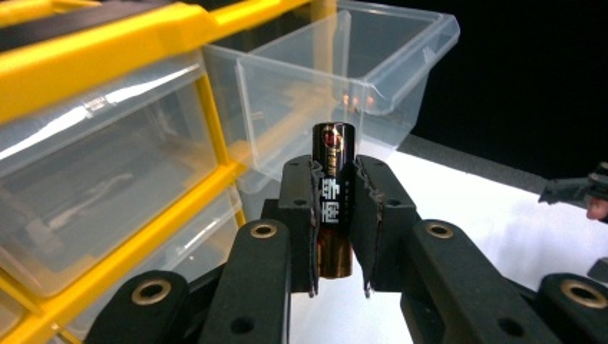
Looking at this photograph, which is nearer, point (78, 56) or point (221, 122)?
point (78, 56)

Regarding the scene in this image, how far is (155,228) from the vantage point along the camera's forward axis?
177 mm

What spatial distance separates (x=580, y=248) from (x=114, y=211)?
20.35 inches

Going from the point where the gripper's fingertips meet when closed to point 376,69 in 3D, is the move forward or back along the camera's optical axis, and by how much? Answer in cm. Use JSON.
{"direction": "forward", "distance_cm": 1.9}

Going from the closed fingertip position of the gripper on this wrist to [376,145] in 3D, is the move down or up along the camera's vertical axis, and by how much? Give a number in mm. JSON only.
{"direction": "up", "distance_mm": 24}

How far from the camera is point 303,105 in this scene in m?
0.152

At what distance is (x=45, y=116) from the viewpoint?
0.113m

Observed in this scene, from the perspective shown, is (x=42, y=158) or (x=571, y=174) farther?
(x=571, y=174)

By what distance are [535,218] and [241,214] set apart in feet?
1.383

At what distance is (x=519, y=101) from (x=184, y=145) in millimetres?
1264

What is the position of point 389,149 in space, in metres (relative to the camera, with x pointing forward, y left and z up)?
(0.210, -0.058, 0.015)

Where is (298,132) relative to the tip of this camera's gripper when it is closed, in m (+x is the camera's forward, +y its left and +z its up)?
(0.053, 0.012, 0.029)

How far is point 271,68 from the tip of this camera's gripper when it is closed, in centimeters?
7.1

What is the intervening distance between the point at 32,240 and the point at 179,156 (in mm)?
76

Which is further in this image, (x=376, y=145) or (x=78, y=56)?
(x=376, y=145)

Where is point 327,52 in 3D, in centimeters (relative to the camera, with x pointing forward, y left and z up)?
(22.6, -1.7, 8.7)

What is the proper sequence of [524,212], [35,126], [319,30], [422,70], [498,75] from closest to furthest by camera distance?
[35,126]
[422,70]
[319,30]
[524,212]
[498,75]

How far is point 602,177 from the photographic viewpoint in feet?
0.943

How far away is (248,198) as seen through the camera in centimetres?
25.2

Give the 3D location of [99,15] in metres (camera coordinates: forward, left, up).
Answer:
(0.146, 0.096, 0.074)

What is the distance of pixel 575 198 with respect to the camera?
0.953 feet

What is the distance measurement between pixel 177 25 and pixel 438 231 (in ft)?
0.450

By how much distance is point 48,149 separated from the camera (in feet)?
0.375

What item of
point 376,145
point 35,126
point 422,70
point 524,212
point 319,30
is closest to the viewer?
point 35,126

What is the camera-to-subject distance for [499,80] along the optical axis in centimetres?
109.4

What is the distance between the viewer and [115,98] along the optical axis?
0.130 metres

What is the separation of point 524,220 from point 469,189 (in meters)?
0.081
